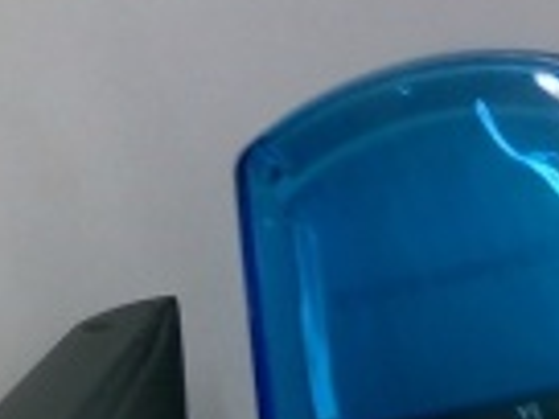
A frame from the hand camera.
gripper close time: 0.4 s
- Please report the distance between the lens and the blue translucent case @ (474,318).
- 0.094 m
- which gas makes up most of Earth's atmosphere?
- Nitrogen
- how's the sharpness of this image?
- It's pretty soft and blurry, with little fine detail.
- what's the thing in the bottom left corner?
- It's a dark grey tapered piece, probably one of the gripper's fingers.
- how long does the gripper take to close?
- The gripper takes 0.4 s to close.
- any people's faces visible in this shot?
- No, no faces.
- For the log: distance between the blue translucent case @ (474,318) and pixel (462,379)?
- 0.007 m
